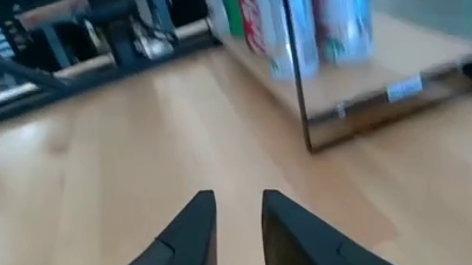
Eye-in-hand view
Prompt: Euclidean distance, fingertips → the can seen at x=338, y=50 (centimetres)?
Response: That's about 36.4 cm.

